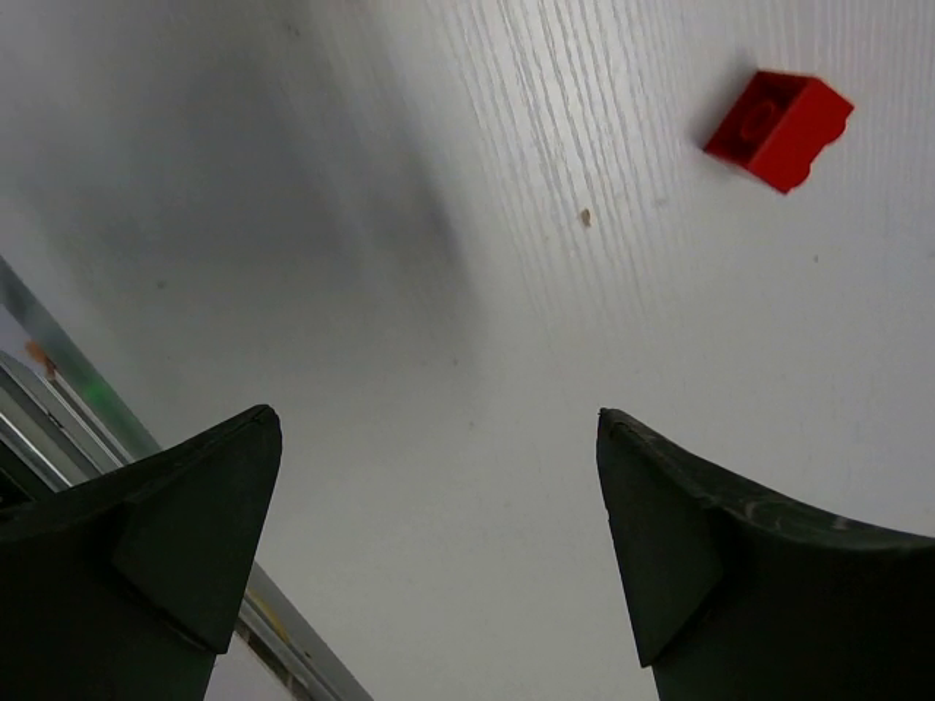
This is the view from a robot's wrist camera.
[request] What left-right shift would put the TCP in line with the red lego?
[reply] right by 0.107 m
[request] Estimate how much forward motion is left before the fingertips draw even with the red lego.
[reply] approximately 0.088 m
